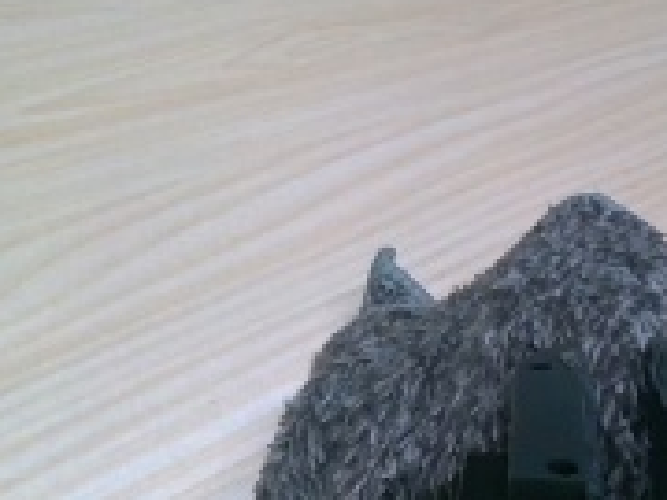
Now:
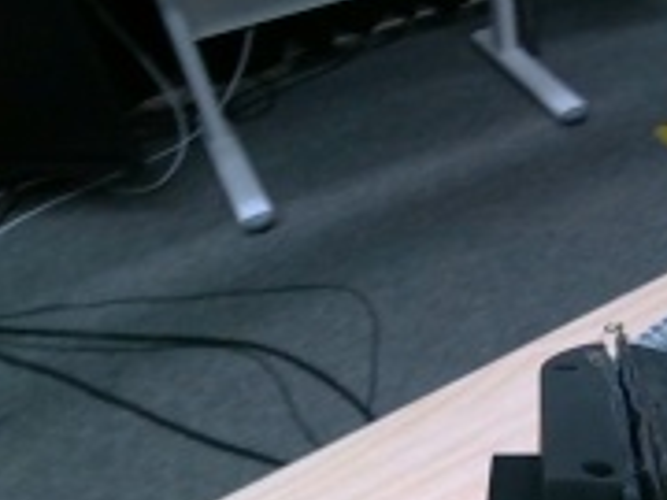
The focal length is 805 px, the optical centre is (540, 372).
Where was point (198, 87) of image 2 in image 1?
out of view
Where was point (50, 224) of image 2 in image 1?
out of view
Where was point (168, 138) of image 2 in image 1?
out of view
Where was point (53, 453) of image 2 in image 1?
out of view
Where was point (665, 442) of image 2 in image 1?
on the gripper
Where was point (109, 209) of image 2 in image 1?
out of view
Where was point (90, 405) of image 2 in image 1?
out of view
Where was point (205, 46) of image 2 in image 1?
out of view
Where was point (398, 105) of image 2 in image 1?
out of view
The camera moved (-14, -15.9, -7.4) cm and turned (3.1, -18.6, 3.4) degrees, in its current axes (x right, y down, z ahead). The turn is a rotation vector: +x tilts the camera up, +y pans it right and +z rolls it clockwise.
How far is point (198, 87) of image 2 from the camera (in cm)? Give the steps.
In image 1: out of view, so can't triangulate
Depth by eye ≈ 173.9 cm
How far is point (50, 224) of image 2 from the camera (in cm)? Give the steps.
In image 1: out of view, so can't triangulate
Depth by eye ≈ 172.1 cm
